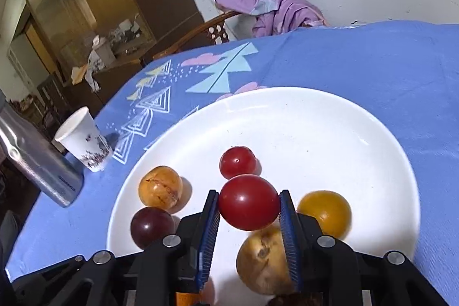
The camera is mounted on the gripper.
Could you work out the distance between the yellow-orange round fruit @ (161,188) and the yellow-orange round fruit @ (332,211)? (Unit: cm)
13.9
